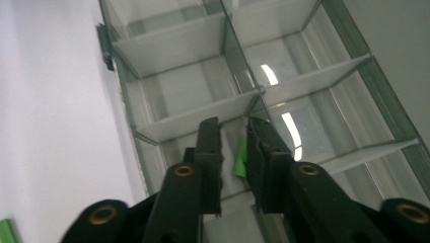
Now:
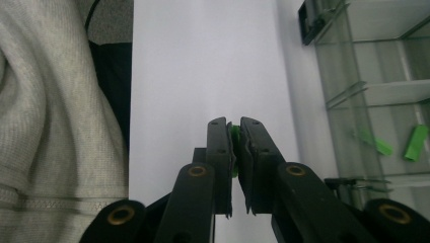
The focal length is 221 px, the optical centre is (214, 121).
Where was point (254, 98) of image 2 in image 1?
[83, 149]
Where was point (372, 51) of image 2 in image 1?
[199, 71]
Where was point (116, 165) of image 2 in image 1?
out of view
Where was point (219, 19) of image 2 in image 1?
[41, 73]
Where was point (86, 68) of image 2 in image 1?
out of view
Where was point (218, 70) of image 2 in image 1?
[43, 127]
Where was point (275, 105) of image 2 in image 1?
[106, 151]
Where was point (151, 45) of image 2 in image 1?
out of view
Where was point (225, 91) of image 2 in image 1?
[52, 148]
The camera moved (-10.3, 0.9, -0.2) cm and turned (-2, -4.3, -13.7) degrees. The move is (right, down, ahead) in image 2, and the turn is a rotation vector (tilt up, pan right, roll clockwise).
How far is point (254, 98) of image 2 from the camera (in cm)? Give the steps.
In image 1: (83, 149)
Lens distortion: small
With the camera's turn undone = (83, 149) rotated by (2, 4.3, 13.7) degrees = (103, 112)
Parallax in x = 103 - 254 = -151 px
Pixels from centre = 103 - 214 = -111 px
Depth = (focal length × move right - pixels from centre × move ahead) / parallax = (221 × (-10.3) - (-111) × (-0.2)) / (-151) = (-2276.3 - 22.2) / (-151) = -2298.5 / (-151) = 15.2 cm
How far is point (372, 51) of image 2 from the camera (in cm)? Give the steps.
In image 1: (199, 71)
Lens distortion: small
With the camera's turn undone = (199, 71) rotated by (2, 4.3, 13.7) degrees = (229, 63)
Parallax in x = 229 - 372 = -143 px
Pixels from centre = 229 - 214 = 15 px
Depth = (focal length × move right - pixels from centre × move ahead) / parallax = (221 × (-10.3) - 15 × (-0.2)) / (-143) = (-2276.3 - (-3)) / (-143) = -2273.3 / (-143) = 15.9 cm
